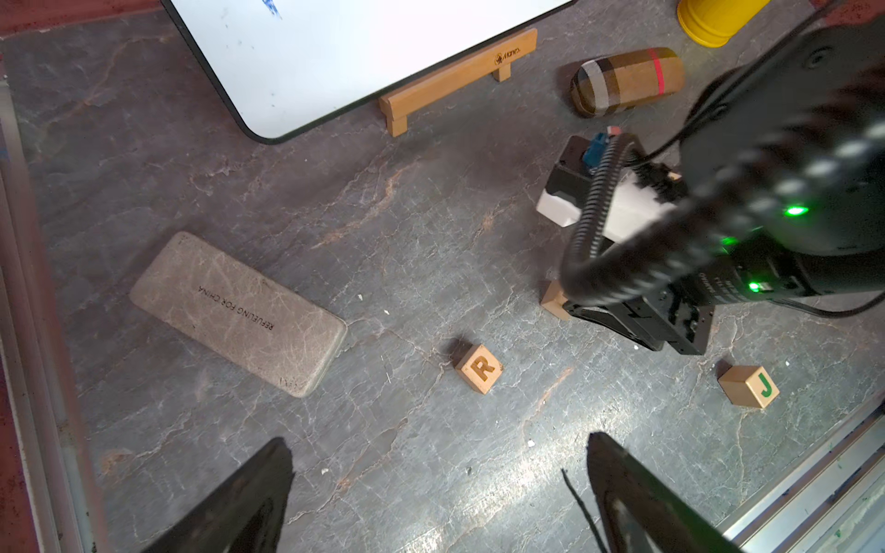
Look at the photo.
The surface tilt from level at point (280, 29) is 67°.
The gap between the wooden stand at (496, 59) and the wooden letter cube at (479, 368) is 21.7 cm.
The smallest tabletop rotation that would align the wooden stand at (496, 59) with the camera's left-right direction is 33°.
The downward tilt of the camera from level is 73°.
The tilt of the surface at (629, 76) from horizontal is 14°.
